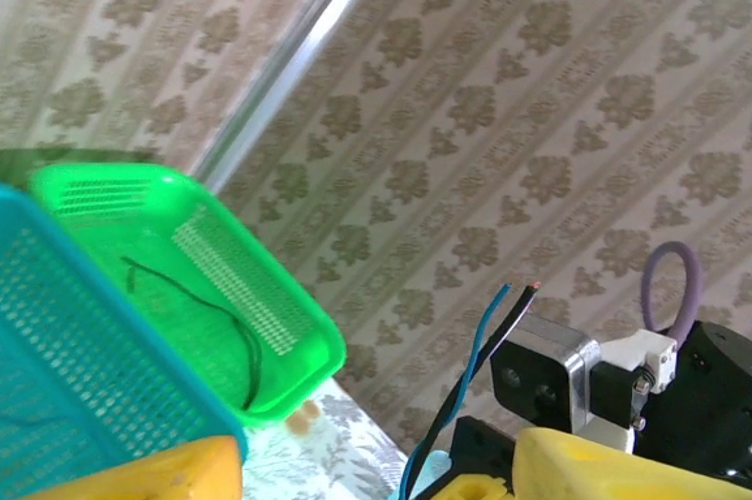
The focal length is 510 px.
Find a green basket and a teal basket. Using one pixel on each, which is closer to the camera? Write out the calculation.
Green basket: at (194, 271), depth ≈ 72.9 cm
Teal basket: at (67, 389), depth ≈ 47.1 cm
Comparison: 47.1 < 72.9
Closer to the camera: teal basket
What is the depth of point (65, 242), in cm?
46.9
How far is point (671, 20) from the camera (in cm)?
60.5
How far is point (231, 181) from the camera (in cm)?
85.4
